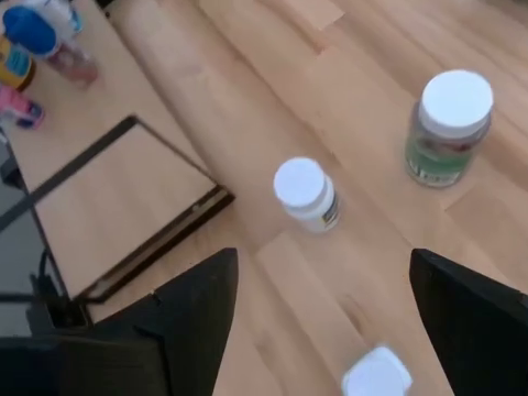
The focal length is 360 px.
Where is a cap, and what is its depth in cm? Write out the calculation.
Position in the image: (457, 95)
Edges: (447, 138), (464, 71)
Apparent span = √((464 - 447)² + (138 - 71)²) = 69 px
True span ≈ 5.3 cm
Distance from the camera = focal length × true span / apparent span = 360 × 5.3 / 69 = 27.7 cm
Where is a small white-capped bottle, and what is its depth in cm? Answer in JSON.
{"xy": [305, 193], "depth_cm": 29.4}
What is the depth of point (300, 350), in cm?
34.6
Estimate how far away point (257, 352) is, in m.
0.35
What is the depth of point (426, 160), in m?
0.31
